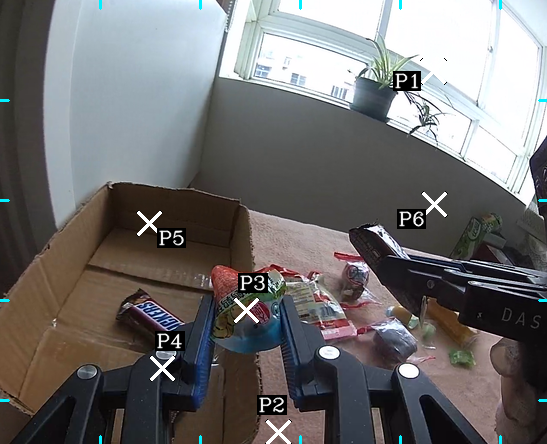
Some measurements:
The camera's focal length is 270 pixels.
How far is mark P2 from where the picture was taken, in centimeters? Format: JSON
{"estimate_cm": 14.8}
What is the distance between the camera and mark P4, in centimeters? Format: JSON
{"estimate_cm": 6.5}
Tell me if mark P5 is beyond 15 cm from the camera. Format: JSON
{"estimate": true}
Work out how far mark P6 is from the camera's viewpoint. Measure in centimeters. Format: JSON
{"estimate_cm": 90.1}
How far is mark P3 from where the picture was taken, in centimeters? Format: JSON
{"estimate_cm": 10.0}
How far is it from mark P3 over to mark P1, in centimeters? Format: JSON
{"estimate_cm": 192.6}
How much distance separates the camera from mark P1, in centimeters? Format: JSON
{"estimate_cm": 131.2}
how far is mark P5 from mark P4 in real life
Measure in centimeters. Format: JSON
{"estimate_cm": 26.0}
